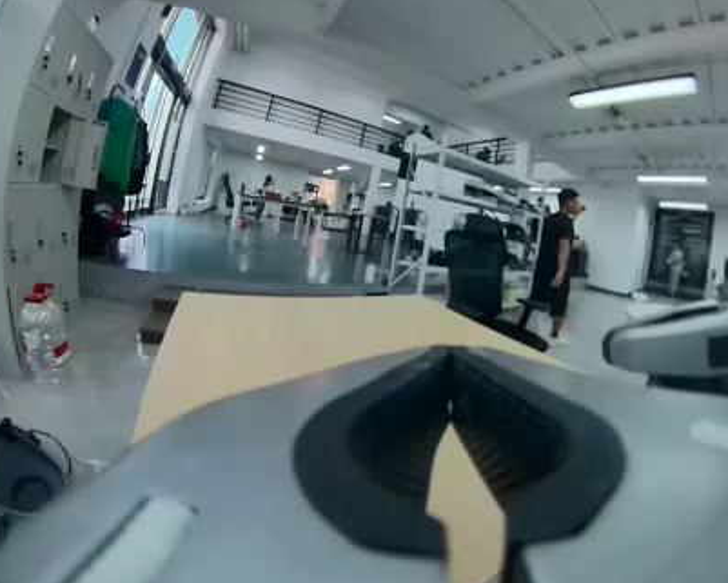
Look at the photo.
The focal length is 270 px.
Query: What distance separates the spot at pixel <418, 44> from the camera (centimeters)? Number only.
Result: 177.0
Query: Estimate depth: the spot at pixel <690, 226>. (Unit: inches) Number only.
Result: 112.9
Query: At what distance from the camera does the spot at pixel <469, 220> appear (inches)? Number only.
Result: 55.8
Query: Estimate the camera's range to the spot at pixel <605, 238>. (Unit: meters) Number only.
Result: 4.025
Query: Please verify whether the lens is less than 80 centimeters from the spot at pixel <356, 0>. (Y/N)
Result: N
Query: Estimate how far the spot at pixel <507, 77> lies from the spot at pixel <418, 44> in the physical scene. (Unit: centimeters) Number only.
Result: 95.1
